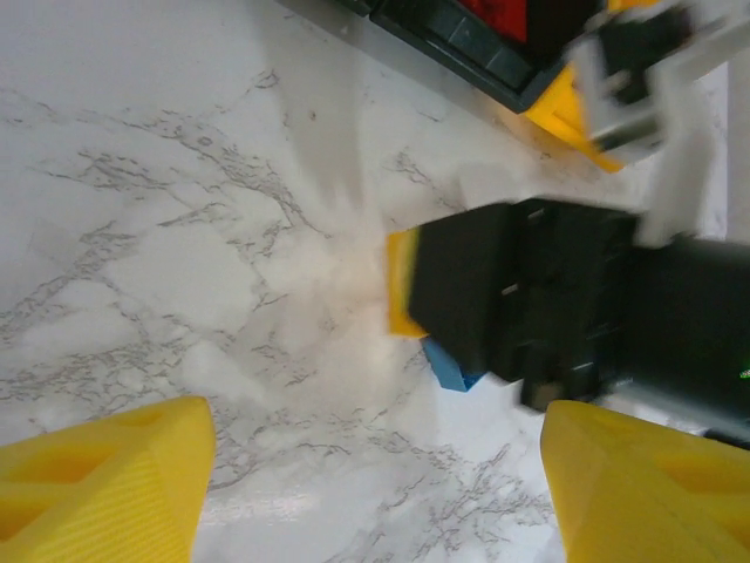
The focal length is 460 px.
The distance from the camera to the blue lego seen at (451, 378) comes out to 25.6 cm.
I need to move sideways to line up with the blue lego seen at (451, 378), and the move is 4.0 cm right.
